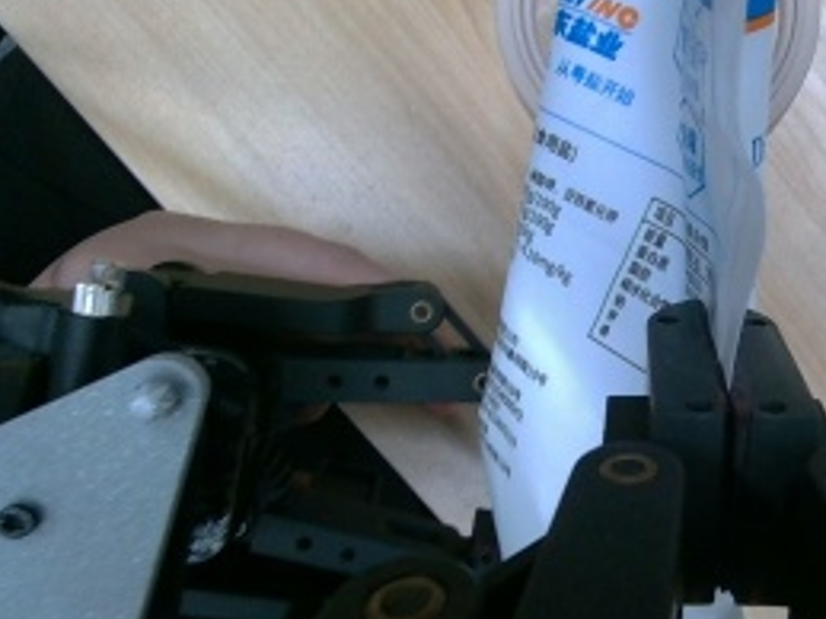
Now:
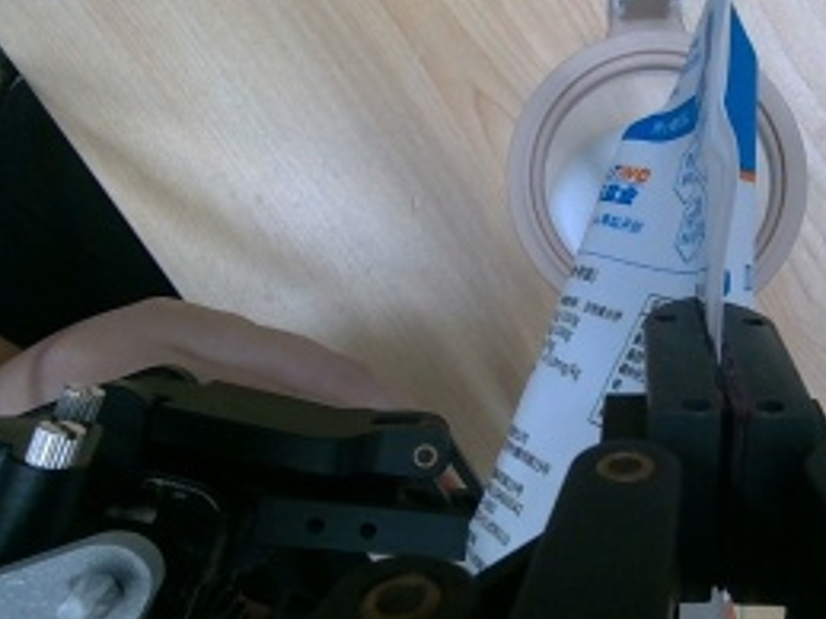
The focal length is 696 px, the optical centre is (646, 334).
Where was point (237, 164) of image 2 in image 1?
[226, 90]
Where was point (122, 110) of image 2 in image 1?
[103, 46]
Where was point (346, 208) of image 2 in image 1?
[341, 124]
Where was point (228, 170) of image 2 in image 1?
[217, 97]
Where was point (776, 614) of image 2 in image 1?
out of view
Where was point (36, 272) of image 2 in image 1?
[43, 232]
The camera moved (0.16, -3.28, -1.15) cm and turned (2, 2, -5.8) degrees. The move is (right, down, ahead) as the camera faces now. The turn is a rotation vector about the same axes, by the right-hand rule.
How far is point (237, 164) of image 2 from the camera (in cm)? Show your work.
Same point in image 1: (226, 90)
Lens distortion: small
Without the rotation = (226, 90) rotated by (-2, -2, 5.8) degrees = (224, 70)
Shift in y = 70 - 164 = -94 px
Pixels from centre = 70 - 334 = -264 px
Depth = (focal length * move down - pixels from centre * move ahead) / shift = (696 * (-3.28) - (-264) * (-1.15)) / (-94) = (-2282.88 - 303.6) / (-94) = -2586.48 / (-94) = 27.5 cm
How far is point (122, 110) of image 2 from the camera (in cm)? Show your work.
Same point in image 1: (103, 46)
Lens distortion: small
Without the rotation = (103, 46) rotated by (-2, -2, 5.8) degrees = (103, 12)
Shift in y = 12 - 110 = -98 px
Pixels from centre = 12 - 334 = -322 px
Depth = (focal length * move down - pixels from centre * move ahead) / shift = (696 * (-3.28) - (-322) * (-1.15)) / (-98) = (-2282.88 - 370.3) / (-98) = -2653.18 / (-98) = 27.1 cm
